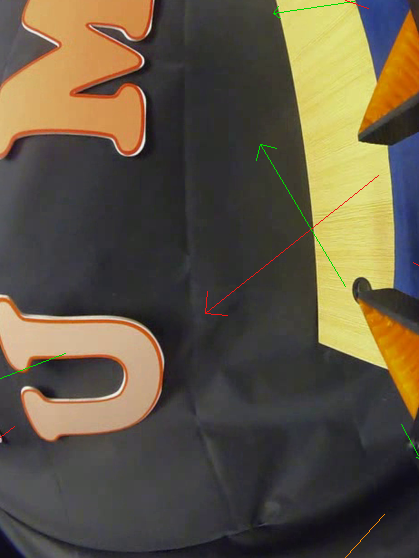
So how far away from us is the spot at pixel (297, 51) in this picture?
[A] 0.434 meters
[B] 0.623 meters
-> [A]
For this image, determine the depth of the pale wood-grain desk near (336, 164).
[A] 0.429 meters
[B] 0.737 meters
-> [A]
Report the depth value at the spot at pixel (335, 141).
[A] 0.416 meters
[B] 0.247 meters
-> [A]
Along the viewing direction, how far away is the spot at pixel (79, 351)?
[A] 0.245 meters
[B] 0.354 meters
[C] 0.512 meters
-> [B]
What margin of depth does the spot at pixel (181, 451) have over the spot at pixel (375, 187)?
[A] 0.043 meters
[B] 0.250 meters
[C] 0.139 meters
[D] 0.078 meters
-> [D]
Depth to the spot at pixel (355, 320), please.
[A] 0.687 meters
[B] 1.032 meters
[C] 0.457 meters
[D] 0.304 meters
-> [C]
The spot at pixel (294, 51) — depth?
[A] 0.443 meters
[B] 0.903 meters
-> [A]
